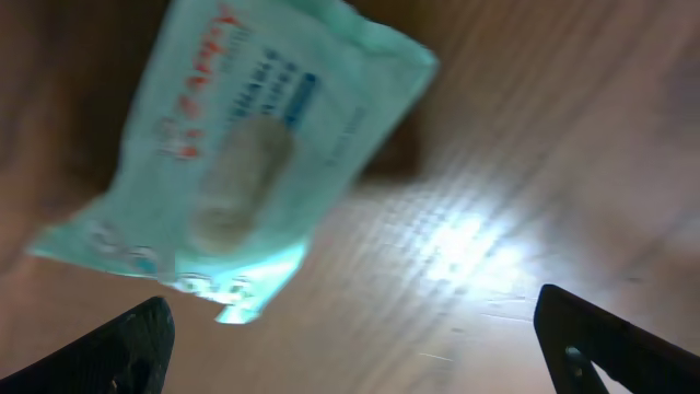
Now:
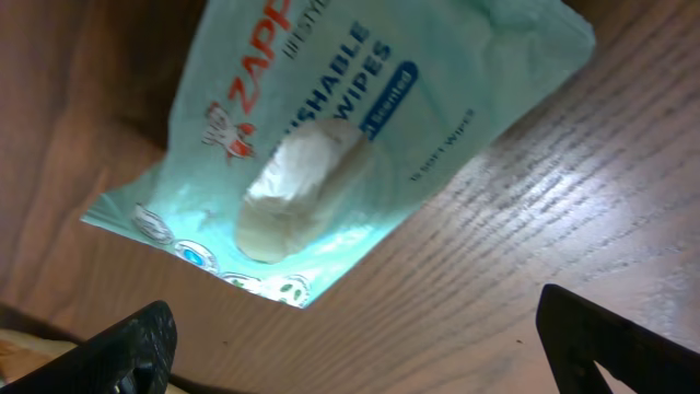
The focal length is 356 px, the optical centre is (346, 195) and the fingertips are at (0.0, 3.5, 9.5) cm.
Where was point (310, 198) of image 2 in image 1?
[250, 185]
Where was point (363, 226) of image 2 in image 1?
[296, 212]
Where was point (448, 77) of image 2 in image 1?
[340, 83]
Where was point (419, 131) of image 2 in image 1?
[326, 123]
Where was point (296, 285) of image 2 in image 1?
[244, 286]
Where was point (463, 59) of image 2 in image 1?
[348, 72]
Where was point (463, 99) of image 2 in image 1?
[354, 98]
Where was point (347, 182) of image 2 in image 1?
[278, 166]
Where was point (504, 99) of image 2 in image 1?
[384, 100]
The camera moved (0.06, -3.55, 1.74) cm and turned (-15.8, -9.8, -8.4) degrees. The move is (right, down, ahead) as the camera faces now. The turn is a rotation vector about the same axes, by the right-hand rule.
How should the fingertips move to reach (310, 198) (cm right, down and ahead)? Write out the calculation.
In image 1: (250, 185)
Lens distortion: small
With the camera's turn undone = (250, 185) rotated by (15.8, 9.8, 8.4) degrees = (320, 75)
Shift in y = 75 − 198 = -123 px
Pixels from centre = 75 − 195 = -120 px
Depth = (focal length × move down − pixels from centre × move ahead) / shift = (356 × (-3.55) − (-120) × 1.74) / (-123) = (-1263.8 − (-208.8)) / (-123) = -1055 / (-123) = 8.6 cm
Right of the camera = (x − centre x) × depth / focal length = (310 − 346) × 8.6 / 356 = -0.9 cm
Down from the camera = (y − centre y) × depth / focal length = (198 − 195) × 8.6 / 356 = 0.1 cm
Offset = (right, down, depth) − fingertips = (-0.9, 0.1, 8.6) − (0.0, 3.5, 9.5) = (-0.9, -3.4, -0.9) cm
Between the fingers? no
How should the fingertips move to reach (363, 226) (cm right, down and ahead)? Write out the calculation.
In image 1: (296, 212)
Lens distortion: small
With the camera's turn undone = (296, 212) rotated by (15.8, 9.8, 8.4) degrees = (362, 110)
Shift in y = 110 − 226 = -116 px
Pixels from centre = 110 − 195 = -85 px
Depth = (focal length × move down − pixels from centre × move ahead) / shift = (356 × (-3.55) − (-85) × 1.74) / (-116) = (-1263.8 − (-147.9)) / (-116) = -1115.9 / (-116) = 9.6 cm
Right of the camera = (x − centre x) × depth / focal length = (363 − 346) × 9.6 / 356 = 0.5 cm
Down from the camera = (y − centre y) × depth / focal length = (226 − 195) × 9.6 / 356 = 0.8 cm
Offset = (right, down, depth) − fingertips = (0.5, 0.8, 9.6) − (0.0, 3.5, 9.5) = (0.5, -2.7, 0.1) cm
Between the fingers? no
